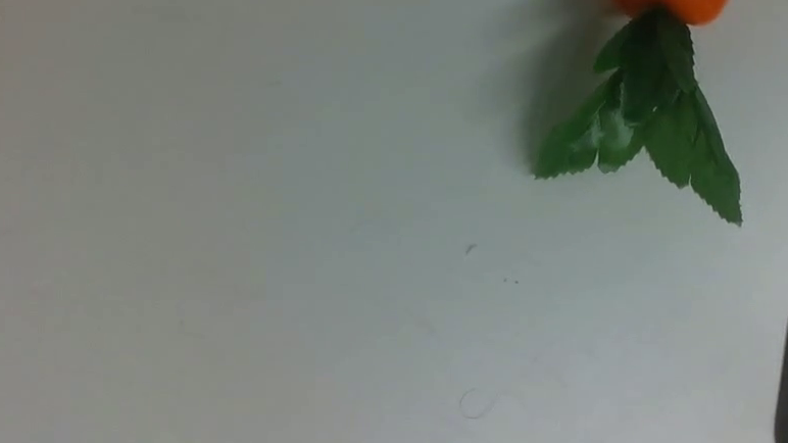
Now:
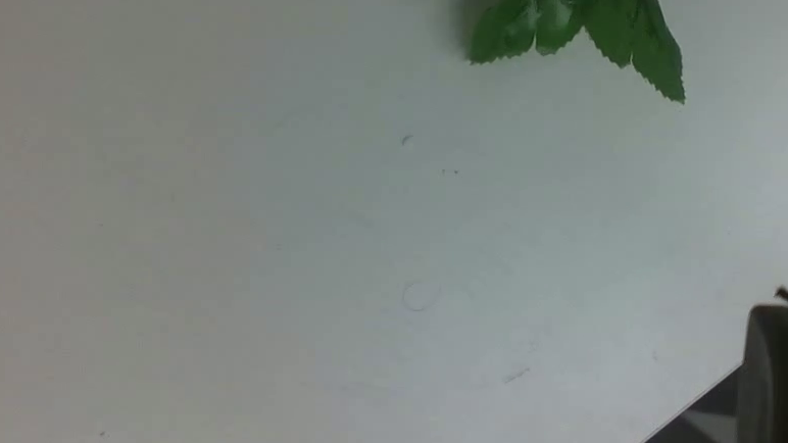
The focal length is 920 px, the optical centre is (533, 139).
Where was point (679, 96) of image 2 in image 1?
[736, 219]
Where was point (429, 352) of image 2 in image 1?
out of view
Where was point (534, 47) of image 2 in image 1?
[596, 164]
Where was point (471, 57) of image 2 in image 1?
[535, 172]
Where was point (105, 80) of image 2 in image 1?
[196, 185]
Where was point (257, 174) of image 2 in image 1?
[329, 277]
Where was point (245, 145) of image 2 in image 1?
[319, 250]
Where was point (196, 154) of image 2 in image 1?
[273, 257]
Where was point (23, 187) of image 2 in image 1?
[113, 284]
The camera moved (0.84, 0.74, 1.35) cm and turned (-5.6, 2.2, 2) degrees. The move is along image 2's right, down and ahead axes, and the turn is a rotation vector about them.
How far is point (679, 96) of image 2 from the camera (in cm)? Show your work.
Match in image 1: (736, 219)
Lens distortion: small
With the camera's turn undone = (736, 219) rotated by (5.6, -2.2, -2) degrees = (700, 122)
Shift in y = 122 - 96 = 26 px
Pixels from centre = 122 - 139 = -17 px
Depth = (focal length · move down - pixels from centre · move ahead) / shift = (920 · 0.74 - (-17) · 1.35) / 26 = (680.8 - (-22.95)) / 26 = 703.75 / 26 = 27.1 cm
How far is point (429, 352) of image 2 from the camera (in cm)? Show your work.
Match in image 1: out of view, so can't triangulate
Depth by eye ≈ 30.9 cm
